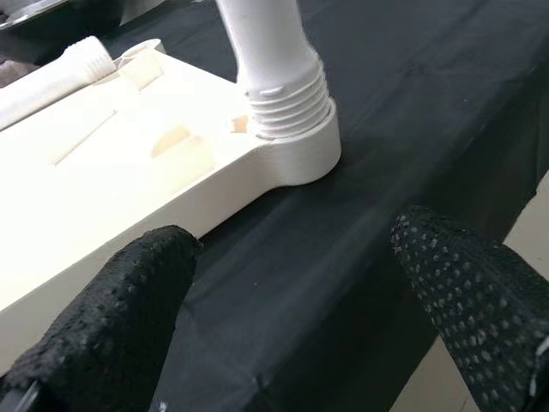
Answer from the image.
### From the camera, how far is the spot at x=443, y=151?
0.22 m

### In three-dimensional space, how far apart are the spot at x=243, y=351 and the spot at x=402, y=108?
0.20 m

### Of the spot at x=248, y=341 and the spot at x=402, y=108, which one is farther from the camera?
The spot at x=402, y=108

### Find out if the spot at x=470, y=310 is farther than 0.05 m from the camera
Yes

